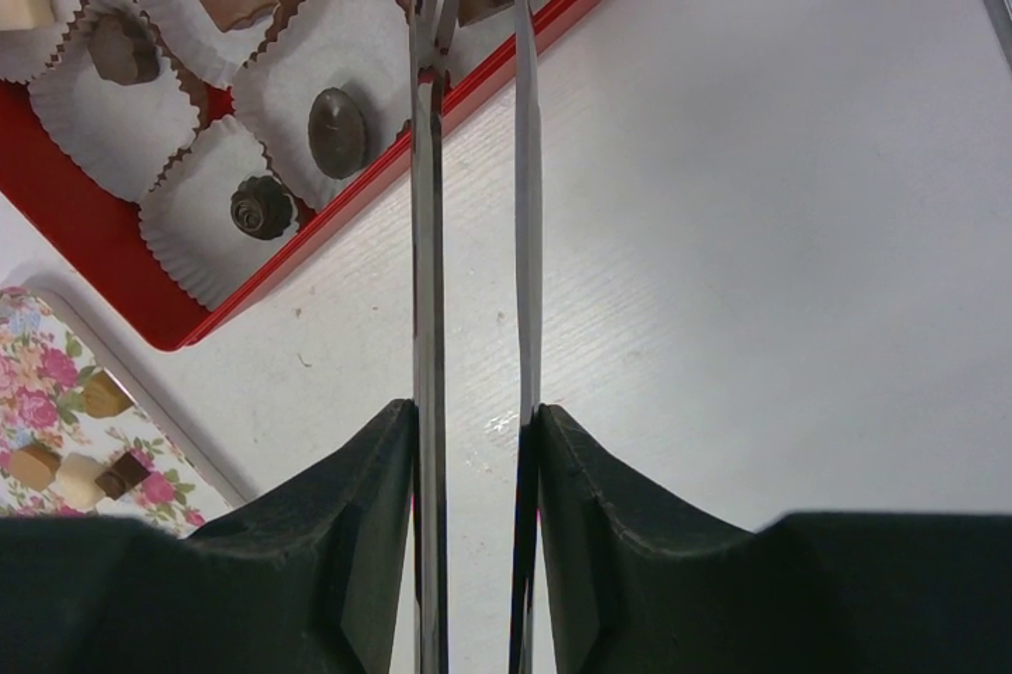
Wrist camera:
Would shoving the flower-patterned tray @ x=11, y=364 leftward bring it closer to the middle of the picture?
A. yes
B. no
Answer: B.
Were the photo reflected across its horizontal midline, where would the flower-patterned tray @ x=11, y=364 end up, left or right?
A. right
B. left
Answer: B.
